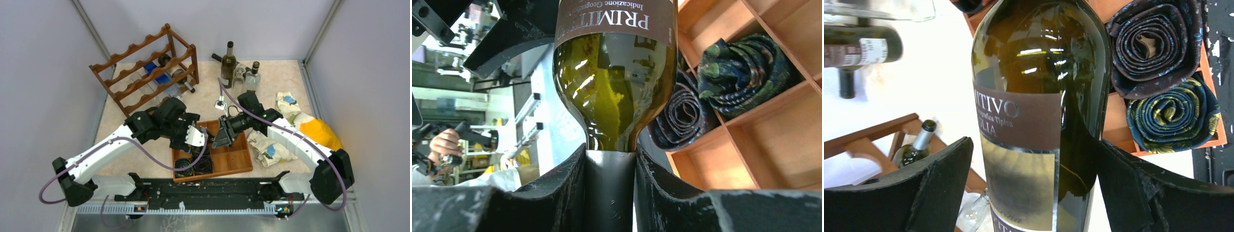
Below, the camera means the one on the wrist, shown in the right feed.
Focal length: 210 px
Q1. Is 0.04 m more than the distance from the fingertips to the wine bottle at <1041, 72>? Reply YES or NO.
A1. NO

